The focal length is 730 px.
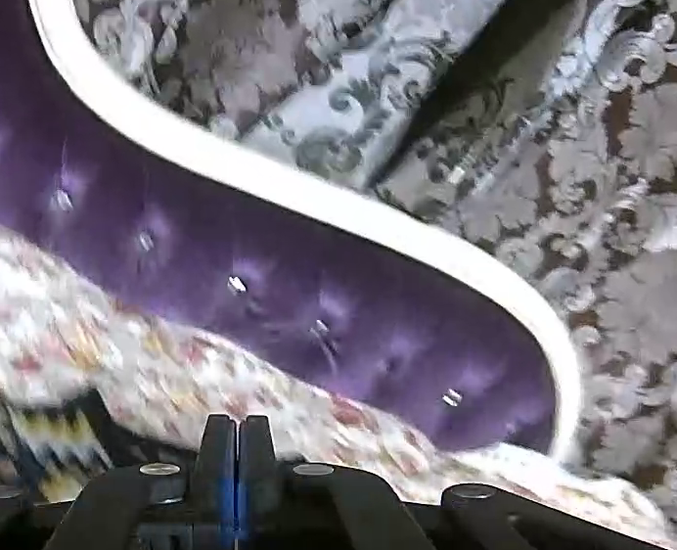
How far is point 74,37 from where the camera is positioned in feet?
2.028

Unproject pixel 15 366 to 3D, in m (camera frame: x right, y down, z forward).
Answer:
(-0.210, 0.061, 0.443)

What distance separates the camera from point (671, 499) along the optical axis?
914 mm

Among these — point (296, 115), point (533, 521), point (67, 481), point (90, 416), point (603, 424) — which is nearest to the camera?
point (533, 521)

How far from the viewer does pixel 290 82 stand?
2.230ft

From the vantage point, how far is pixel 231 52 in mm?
679

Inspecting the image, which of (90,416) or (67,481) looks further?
(90,416)

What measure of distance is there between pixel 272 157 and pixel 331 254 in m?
0.111

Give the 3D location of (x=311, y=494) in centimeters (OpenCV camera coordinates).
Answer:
(-0.3, 3.2, 10.3)

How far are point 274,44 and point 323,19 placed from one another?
0.173ft

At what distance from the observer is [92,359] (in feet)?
1.677

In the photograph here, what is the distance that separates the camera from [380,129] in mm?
694

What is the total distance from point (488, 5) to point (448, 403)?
411mm

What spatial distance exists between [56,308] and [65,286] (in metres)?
0.046

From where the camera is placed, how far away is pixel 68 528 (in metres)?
0.080

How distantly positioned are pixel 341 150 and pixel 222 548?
0.623 m

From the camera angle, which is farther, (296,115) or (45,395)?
(296,115)

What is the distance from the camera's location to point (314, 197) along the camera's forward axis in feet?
2.330

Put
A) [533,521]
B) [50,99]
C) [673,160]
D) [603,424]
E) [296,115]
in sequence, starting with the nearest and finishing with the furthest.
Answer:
[533,521], [50,99], [296,115], [673,160], [603,424]

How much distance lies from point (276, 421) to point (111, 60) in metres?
0.368

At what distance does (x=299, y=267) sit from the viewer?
0.701m

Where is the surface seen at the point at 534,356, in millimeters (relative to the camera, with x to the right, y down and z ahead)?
(227, 93, 818)

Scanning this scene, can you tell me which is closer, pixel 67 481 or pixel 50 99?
pixel 67 481
